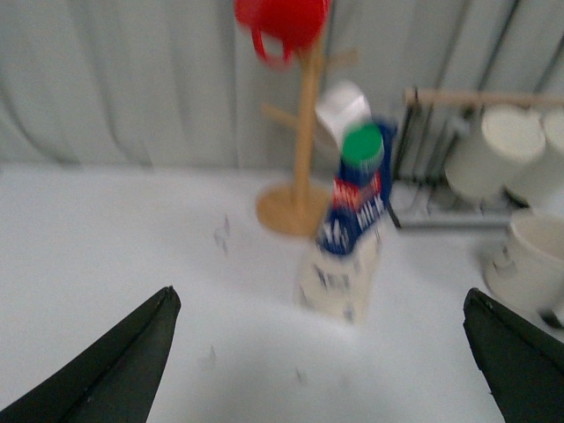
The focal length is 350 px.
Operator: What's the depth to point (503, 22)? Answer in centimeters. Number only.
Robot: 45
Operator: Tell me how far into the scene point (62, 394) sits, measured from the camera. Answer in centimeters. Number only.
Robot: 6
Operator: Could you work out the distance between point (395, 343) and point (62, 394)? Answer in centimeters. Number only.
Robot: 35
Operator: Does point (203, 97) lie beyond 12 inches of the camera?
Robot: Yep.
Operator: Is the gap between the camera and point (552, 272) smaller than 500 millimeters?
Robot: Yep.
